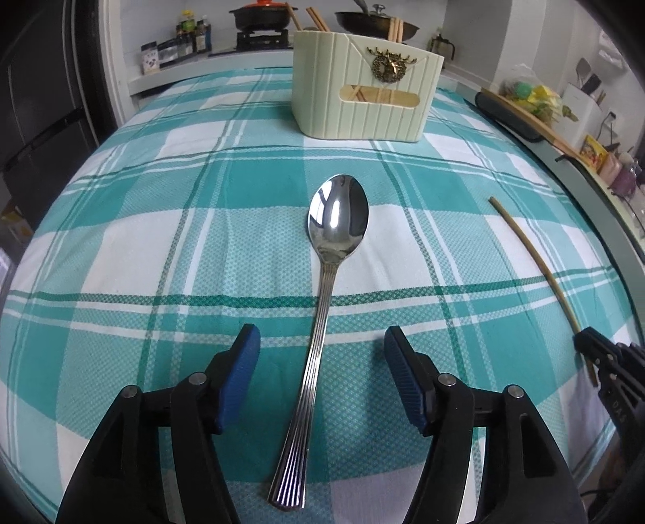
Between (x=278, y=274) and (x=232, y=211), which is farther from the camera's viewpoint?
(x=232, y=211)

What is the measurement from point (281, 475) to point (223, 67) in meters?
0.78

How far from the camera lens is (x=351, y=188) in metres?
0.16

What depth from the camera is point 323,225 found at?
6.16 inches

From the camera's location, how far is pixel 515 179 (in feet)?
0.85

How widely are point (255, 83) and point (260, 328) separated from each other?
0.51 m

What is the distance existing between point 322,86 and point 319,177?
0.10m

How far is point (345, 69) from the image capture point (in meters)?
0.18

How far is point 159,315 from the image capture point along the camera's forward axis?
0.389 ft

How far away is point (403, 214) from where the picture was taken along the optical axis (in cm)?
18.2

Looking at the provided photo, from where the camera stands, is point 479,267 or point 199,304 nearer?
point 199,304

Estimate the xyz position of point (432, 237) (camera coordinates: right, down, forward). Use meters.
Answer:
(0.084, -0.022, 0.172)

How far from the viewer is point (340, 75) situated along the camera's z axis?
0.608 ft

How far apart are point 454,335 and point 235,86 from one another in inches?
21.45

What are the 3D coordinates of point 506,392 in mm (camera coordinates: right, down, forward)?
(65, 44, 60)

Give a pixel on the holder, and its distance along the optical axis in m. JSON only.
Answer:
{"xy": [365, 87], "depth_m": 0.200}

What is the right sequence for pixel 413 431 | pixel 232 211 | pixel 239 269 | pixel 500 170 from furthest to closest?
1. pixel 500 170
2. pixel 232 211
3. pixel 239 269
4. pixel 413 431

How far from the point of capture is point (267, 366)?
0.11 metres

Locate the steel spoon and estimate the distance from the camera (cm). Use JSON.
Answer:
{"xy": [329, 258], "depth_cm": 14.9}
